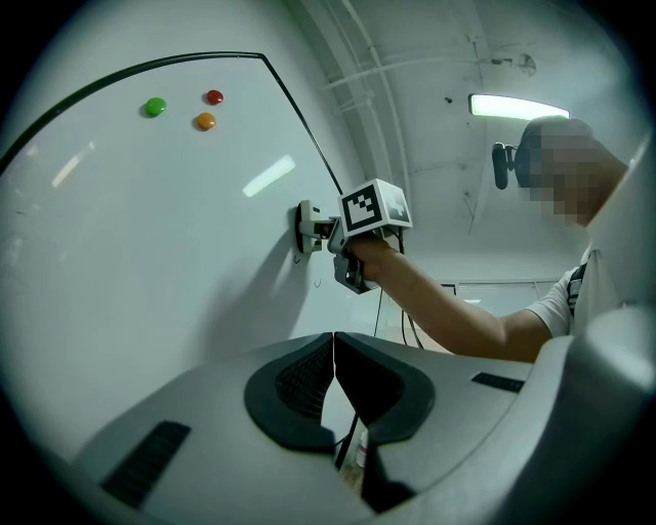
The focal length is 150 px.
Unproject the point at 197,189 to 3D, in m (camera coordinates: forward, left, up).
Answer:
(0.161, 0.178, 0.095)

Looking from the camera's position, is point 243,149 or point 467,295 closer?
point 243,149

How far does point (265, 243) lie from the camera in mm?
262

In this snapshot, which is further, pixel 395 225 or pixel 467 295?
pixel 467 295

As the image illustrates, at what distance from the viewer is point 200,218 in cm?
16.8

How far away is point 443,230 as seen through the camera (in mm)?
2359

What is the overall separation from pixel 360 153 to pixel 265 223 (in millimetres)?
2247

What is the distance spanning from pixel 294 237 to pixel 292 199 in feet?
0.278

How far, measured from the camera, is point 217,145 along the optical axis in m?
0.176

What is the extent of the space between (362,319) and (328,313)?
0.305m

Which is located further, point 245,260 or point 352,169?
point 352,169

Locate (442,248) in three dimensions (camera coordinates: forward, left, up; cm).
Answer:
(220.9, -184.3, 17.6)

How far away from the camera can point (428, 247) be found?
7.602 feet

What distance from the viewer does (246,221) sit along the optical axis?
0.229 meters

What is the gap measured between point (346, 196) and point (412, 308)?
182 mm

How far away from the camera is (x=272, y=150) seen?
269 mm

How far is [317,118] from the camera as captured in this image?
1006mm
